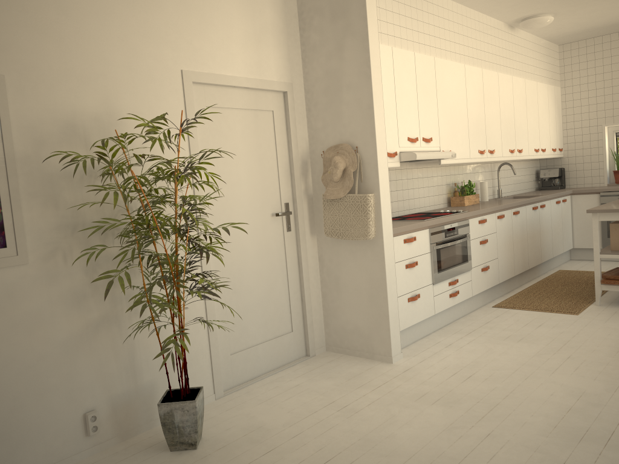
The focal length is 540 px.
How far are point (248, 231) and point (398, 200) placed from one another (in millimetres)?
1814

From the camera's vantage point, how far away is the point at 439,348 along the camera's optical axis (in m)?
3.97

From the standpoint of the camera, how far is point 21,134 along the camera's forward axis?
2.52 m

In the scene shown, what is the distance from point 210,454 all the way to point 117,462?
18.1 inches

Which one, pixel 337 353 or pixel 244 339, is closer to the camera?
pixel 244 339

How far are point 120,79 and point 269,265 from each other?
5.13 ft

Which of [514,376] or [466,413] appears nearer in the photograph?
[466,413]

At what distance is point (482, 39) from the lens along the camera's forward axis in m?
5.54

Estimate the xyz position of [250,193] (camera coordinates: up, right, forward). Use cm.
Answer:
(24, -40, 364)

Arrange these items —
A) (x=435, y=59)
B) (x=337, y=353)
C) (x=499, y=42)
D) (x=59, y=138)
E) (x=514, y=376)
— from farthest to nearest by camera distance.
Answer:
(x=499, y=42)
(x=435, y=59)
(x=337, y=353)
(x=514, y=376)
(x=59, y=138)

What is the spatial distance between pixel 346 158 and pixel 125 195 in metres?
1.75

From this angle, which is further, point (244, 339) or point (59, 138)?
point (244, 339)

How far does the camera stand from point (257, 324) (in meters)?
3.68

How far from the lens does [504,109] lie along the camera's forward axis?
19.5 ft

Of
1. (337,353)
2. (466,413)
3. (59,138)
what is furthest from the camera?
(337,353)

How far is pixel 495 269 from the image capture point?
5189 mm

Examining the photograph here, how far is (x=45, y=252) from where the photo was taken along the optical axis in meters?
2.60

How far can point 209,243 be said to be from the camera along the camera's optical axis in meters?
2.73

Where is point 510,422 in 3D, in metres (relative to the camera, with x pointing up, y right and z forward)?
(-0.99, 1.02, 2.73)

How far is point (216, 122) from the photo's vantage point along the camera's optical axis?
3.42 meters

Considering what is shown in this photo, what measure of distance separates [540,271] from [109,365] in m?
5.08

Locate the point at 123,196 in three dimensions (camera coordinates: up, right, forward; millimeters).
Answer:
(144, -839, 2413)

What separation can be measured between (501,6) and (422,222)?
2743 mm
